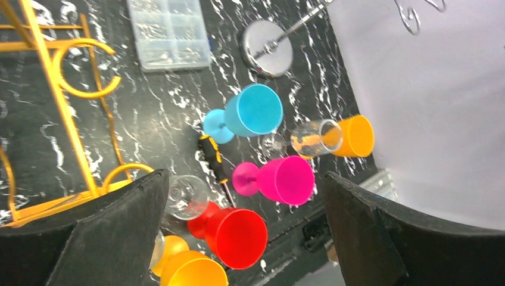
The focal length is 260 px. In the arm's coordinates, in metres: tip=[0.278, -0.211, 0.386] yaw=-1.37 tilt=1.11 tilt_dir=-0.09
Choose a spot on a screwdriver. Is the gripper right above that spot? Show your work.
Screwdriver: at (207, 144)
Going straight down, the gripper lands at: (143, 182)
Offset right in the picture ≈ 0.111 m
Offset up in the picture ≈ 0.075 m
Picture right, in the arm's axes = (cos(yaw), sin(yaw)) = (cos(-1.37), sin(-1.37)) = (0.199, -0.980)
Picture up, in the arm's axes = (-sin(yaw), cos(yaw)) = (0.980, 0.199)
Move = offset right × picture right + offset up × picture up = 0.111 × (0.199, -0.980) + 0.075 × (0.980, 0.199) = (0.096, -0.094) m
Target = tip + move = (0.278, -0.211) + (0.096, -0.094) = (0.374, -0.305) m
Length of the move = √(0.096² + (-0.094)²) = 0.134 m
Lined up (within 0.02 m)? 0.134 ≥ 0.02, so no
